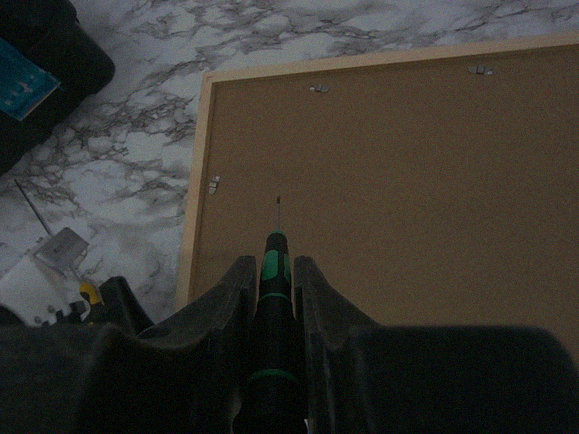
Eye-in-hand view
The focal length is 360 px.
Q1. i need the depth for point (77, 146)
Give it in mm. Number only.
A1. 462

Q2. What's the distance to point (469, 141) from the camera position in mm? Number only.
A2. 333

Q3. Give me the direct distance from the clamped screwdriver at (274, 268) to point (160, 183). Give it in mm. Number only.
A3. 320

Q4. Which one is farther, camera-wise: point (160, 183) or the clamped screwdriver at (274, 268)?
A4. point (160, 183)

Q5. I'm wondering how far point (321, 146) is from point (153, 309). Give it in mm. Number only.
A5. 250

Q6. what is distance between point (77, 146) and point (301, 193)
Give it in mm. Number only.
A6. 317

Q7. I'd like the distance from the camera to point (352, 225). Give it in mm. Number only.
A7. 340

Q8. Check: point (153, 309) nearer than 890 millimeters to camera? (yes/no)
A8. yes

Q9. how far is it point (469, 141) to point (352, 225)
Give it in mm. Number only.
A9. 136

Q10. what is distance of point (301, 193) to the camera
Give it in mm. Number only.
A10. 360

